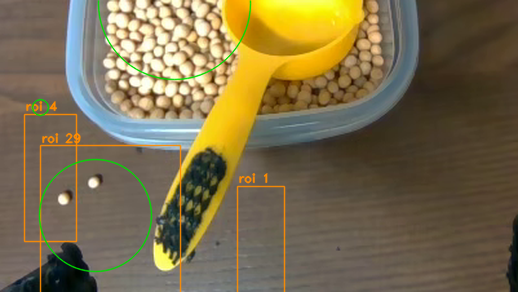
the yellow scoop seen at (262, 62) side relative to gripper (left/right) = left
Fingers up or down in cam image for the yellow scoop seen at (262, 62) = up
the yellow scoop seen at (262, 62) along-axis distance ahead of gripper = 4 in
